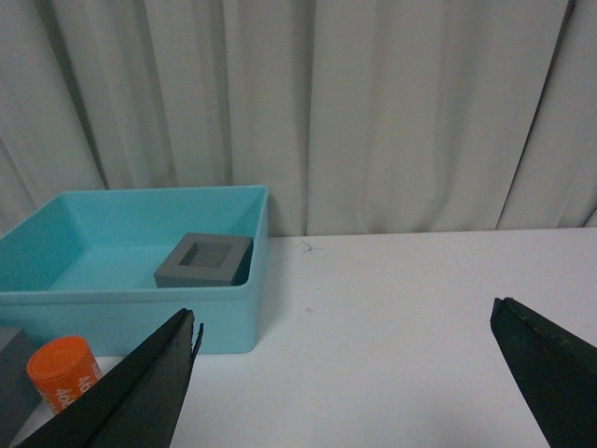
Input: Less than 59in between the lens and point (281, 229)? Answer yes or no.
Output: Yes.
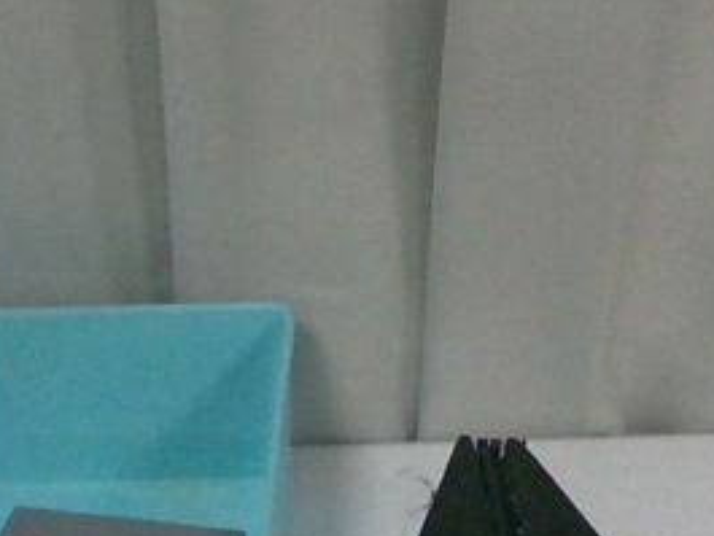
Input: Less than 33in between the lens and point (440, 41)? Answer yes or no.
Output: Yes.
